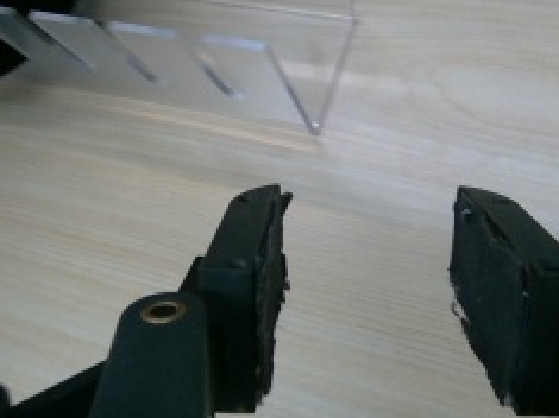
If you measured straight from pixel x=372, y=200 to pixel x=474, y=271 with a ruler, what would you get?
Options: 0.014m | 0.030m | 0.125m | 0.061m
0.125m
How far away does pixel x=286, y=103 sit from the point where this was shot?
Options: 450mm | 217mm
217mm
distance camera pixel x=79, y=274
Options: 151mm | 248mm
248mm
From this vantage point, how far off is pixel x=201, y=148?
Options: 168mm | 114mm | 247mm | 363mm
247mm
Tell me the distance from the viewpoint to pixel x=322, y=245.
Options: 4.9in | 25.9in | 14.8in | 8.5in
8.5in
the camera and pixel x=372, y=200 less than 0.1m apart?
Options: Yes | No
No
